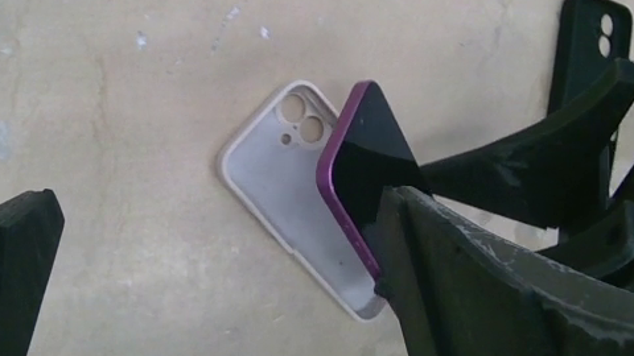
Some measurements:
**How far forward along the gripper's pointing direction does the white case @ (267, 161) sit relative to the gripper's fingertips in centimeters? Just the number.**
11.3

**Compute the lateral displacement of the purple-edged phone from the center of the fingertips. (Unit: centimeters) Just the number. Use signs: + is right.**
6.4

**Give me the range from the camera to the purple-edged phone. (Unit: centimeters) Just the number.**
27.0

**How far sideways must you move the gripper to be aligned with the white case in centimeters? Just the number. Count right as positive.**
1.8

